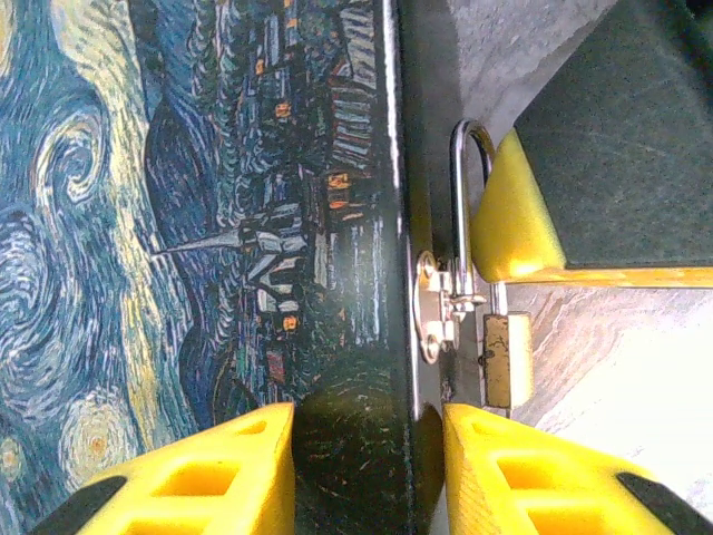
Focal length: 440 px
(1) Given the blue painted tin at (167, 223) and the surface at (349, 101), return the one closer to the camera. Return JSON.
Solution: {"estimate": "surface at (349, 101)"}
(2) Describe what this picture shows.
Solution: Yellow gripper fingers are positioned at the edge of a dark box decorated with a swirling night-sky painting, next to a metal latch with a long-shackled padlock, with a dark and yellow object at the right.
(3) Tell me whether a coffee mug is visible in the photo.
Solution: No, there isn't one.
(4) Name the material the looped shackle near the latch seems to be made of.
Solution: Shiny metal
